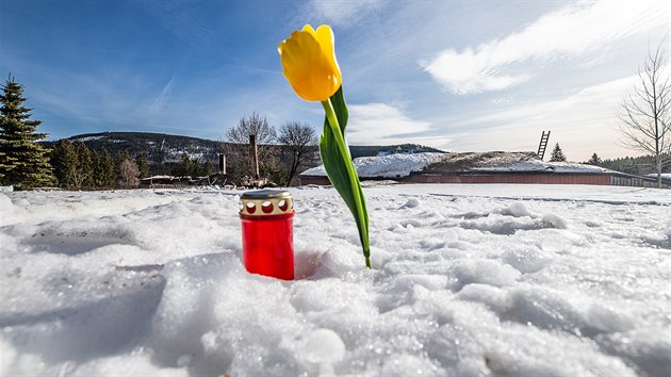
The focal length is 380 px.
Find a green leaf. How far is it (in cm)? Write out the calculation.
Pixel: (345, 171)
Edges: (330, 99), (369, 265)
Apparent span = sqrt((369 - 330)^2 + (265 - 99)^2) = 171 px
Real span: about 24.1 cm
Depth = focal length * real span / apparent span = 380 * 24.1 / 171 = 53.6 cm
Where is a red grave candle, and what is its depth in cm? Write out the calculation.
Pixel: (267, 232)
Edges: (263, 190), (273, 276)
Apparent span = sqrt((273 - 263)^2 + (276 - 190)^2) = 87 px
Real span: about 10.4 cm
Depth = focal length * real span / apparent span = 380 * 10.4 / 87 = 45.4 cm
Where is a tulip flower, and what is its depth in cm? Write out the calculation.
Pixel: (326, 91)
Edges: (303, 29), (369, 267)
Apparent span = sqrt((369 - 303)^2 + (267 - 29)^2) = 247 px
Real span: about 29.8 cm
Depth = focal length * real span / apparent span = 380 * 29.8 / 247 = 45.8 cm
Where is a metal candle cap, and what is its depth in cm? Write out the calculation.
Pixel: (266, 202)
Edges: (240, 203), (293, 202)
Apparent span = sqrt((293 - 240)^2 + (203 - 202)^2) = 53 px
Real span: about 6.3 cm
Depth = focal length * real span / apparent span = 380 * 6.3 / 53 = 45.2 cm
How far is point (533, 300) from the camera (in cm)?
39.1
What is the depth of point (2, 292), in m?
0.402
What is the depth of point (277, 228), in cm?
46.1
